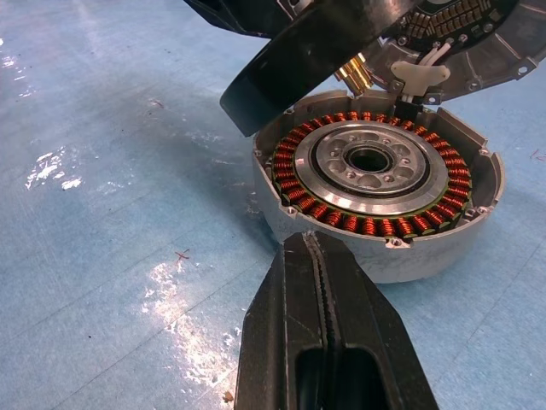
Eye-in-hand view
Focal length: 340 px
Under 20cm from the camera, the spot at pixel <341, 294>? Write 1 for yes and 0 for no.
1

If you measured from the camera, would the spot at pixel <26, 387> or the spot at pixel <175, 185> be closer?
The spot at pixel <26, 387>.

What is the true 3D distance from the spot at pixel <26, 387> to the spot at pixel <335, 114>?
Approximately 16.7cm.

